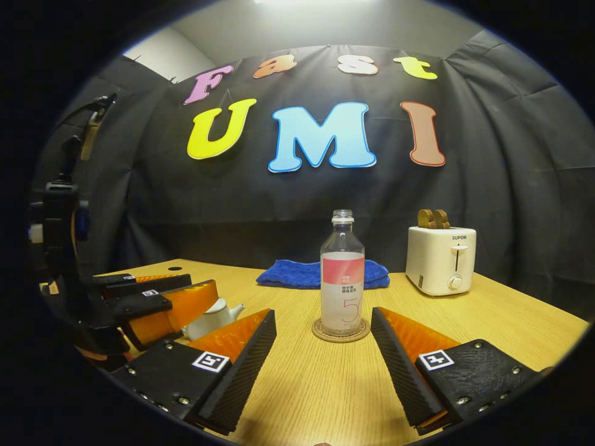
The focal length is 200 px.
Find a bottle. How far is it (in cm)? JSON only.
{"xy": [341, 248], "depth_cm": 24.7}
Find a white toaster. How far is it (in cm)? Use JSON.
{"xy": [440, 248], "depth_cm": 35.2}
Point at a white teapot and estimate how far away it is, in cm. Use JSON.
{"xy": [220, 314], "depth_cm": 19.7}
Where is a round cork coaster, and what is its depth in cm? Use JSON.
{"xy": [361, 333], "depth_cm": 25.3}
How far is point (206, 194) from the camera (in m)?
0.69
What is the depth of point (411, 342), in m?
0.09
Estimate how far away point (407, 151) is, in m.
0.59
